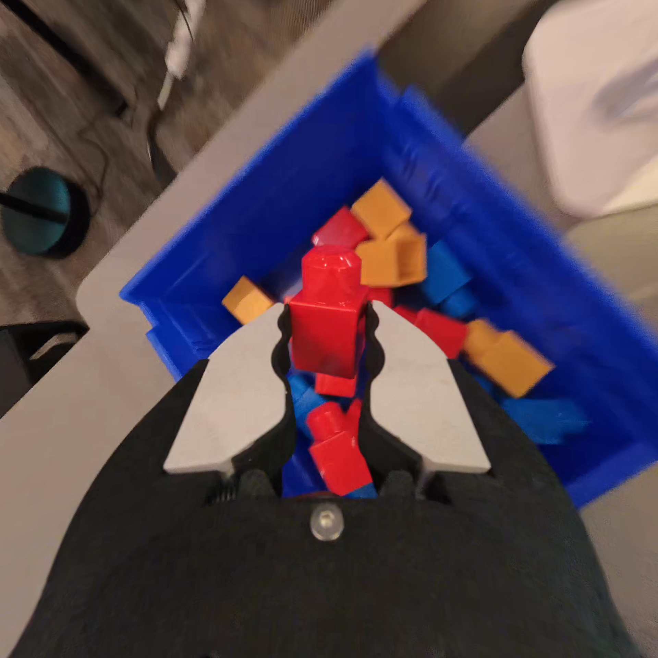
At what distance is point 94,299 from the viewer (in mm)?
313

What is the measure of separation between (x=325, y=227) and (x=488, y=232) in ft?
0.393

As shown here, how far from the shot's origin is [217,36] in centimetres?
110.5

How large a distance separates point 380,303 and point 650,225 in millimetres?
253

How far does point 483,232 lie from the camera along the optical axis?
0.558ft

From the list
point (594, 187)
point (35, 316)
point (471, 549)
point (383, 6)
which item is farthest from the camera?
point (35, 316)

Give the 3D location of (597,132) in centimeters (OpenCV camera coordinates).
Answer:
(21.2, -15.5, 21.8)

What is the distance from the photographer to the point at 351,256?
0.384ft

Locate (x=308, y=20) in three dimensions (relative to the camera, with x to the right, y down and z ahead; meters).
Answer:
(-0.076, -1.156, 1.033)

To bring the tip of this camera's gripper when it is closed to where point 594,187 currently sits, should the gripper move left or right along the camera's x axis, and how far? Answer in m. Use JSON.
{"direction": "right", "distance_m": 0.210}

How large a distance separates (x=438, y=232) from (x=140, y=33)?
176.5cm

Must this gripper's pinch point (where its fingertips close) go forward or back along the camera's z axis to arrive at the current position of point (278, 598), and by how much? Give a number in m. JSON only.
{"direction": "back", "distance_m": 0.102}

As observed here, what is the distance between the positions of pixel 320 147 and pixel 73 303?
1.504 metres

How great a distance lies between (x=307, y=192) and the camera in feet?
0.698

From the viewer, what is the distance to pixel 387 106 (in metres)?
0.165

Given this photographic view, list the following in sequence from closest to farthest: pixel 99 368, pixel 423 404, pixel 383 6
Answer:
pixel 423 404 < pixel 383 6 < pixel 99 368

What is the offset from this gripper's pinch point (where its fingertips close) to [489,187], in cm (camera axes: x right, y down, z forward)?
(8.4, -6.3, 0.1)

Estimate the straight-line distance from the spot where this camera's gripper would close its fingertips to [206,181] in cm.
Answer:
24.3

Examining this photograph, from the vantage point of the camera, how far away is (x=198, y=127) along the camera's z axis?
3.649 ft

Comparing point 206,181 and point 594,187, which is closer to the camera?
point 594,187

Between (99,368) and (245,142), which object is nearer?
(245,142)

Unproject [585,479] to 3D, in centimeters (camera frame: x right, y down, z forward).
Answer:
(16.3, 9.6, 17.6)

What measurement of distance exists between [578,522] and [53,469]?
543 mm

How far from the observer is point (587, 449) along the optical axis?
0.187 meters

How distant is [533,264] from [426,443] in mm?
142

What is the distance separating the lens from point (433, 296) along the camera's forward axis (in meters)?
0.211

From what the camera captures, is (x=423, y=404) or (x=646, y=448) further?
(x=646, y=448)
